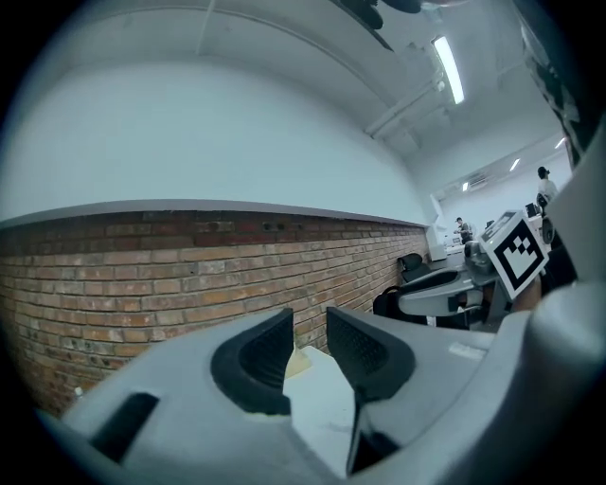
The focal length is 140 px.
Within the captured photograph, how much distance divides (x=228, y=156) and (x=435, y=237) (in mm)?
3454

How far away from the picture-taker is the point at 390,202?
1.324m

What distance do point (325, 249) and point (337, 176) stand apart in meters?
0.492

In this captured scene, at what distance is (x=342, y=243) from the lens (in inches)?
37.20

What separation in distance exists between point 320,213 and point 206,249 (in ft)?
1.920

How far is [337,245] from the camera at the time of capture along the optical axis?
36.05 inches

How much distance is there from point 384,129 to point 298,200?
206.2cm

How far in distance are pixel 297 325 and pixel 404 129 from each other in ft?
10.680

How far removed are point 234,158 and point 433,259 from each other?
9.576ft

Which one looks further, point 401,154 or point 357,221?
point 401,154

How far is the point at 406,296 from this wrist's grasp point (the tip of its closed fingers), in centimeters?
13.3

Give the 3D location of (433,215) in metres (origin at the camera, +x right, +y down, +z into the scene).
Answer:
(2.553, -0.505, 2.339)

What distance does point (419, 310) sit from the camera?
139mm

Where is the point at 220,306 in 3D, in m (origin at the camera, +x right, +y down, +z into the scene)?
(-0.342, 0.259, 0.478)

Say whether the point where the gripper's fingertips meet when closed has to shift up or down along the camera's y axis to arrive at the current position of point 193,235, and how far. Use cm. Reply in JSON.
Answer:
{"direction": "up", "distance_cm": 7.3}

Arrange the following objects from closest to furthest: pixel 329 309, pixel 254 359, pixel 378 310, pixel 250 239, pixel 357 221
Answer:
pixel 254 359
pixel 329 309
pixel 250 239
pixel 378 310
pixel 357 221

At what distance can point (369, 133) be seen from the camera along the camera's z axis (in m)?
1.684

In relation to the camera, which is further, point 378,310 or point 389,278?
point 389,278

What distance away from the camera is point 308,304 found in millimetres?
688

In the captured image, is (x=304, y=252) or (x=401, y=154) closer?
(x=304, y=252)

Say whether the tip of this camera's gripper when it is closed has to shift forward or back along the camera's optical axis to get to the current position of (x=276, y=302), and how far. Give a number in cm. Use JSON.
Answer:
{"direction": "forward", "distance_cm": 49.8}

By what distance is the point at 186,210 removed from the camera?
48.9 cm

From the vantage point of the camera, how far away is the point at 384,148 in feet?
6.515

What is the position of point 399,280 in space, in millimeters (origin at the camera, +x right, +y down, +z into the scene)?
(929, 414, 1282)

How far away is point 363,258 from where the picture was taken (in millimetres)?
1033

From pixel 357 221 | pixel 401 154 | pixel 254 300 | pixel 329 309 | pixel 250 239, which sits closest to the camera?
pixel 329 309

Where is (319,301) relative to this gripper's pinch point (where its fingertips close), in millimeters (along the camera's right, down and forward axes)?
(55, 277, 619)
